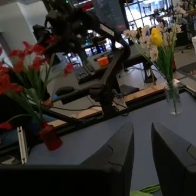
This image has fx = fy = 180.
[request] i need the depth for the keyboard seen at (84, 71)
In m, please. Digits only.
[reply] 1.304
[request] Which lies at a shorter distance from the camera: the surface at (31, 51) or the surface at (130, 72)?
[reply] surface at (31, 51)
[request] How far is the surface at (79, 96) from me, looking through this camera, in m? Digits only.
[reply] 1.129
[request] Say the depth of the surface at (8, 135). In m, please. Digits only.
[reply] 0.880
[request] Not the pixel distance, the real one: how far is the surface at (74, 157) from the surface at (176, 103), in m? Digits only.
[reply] 0.420
